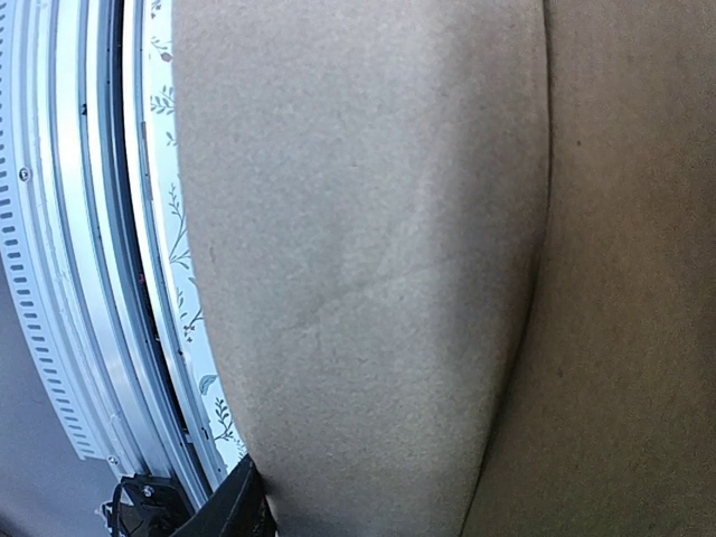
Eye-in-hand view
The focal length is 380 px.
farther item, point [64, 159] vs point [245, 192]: point [64, 159]
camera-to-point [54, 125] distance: 20 cm
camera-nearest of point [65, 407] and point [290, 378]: point [290, 378]
